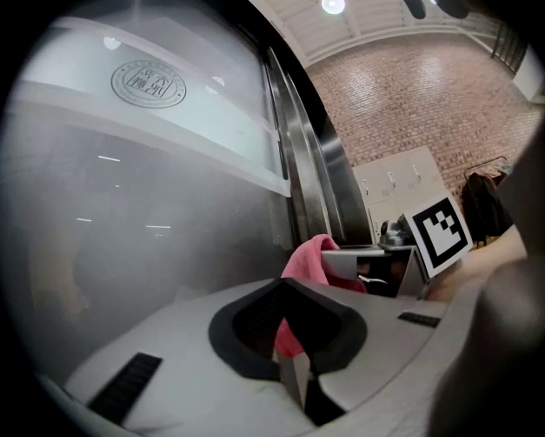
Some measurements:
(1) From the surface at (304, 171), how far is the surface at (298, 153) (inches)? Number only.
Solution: 2.5
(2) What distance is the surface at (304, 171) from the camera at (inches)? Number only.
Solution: 12.4
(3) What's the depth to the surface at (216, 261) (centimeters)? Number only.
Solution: 18.8
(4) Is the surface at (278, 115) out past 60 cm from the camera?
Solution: no
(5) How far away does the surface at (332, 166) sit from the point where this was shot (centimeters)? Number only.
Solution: 122.1
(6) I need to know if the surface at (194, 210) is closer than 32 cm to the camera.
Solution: yes
